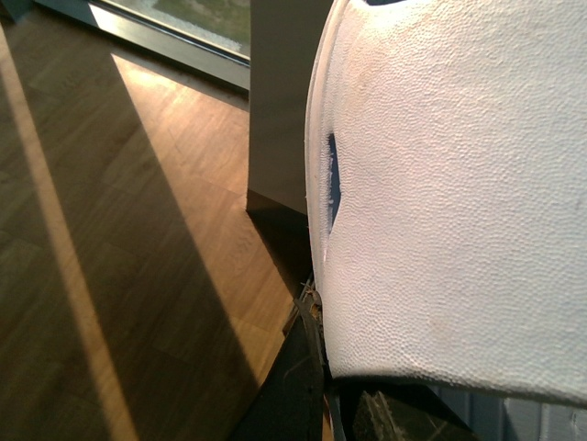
> Camera-to-light blue slipper near [458, 203] range in cm? No need to be exact. Just the number.
6
> closest to cam between the surface at [134, 190] and the surface at [483, 67]?
surface at [483, 67]
> Guess how far the surface at [289, 305] is from the lens. In cm, please. No need to be exact. Just the number.
76
> How far away from the viewer does the surface at [380, 282] sit in cm? No need to be exact. Just the number.
7
> Next: the surface at [392, 299] or the surface at [100, 209], which is closer to the camera?
surface at [392, 299]
> Next, the distance between the surface at [24, 87] and the surface at [380, 282]. In cm, please. No need to be exact. Just the number.
111
> Tell me the distance from the viewpoint to the surface at [24, 87]. In cm, please. No need to be exact. Just the number.
88
> Roughly how far is the surface at [134, 190] from the light blue slipper near [458, 203] in the actual scene in cm? No need to be exact. Just the number.
85
